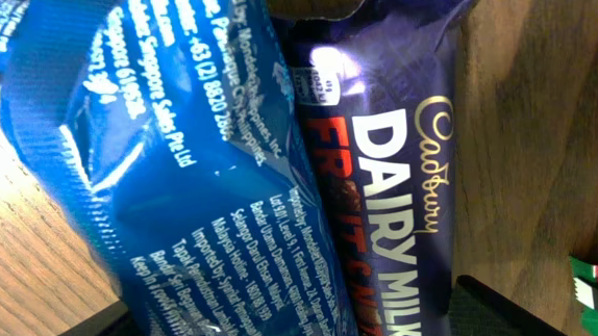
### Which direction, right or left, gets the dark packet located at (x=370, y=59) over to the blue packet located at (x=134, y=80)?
left

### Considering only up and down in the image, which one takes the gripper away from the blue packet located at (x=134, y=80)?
down

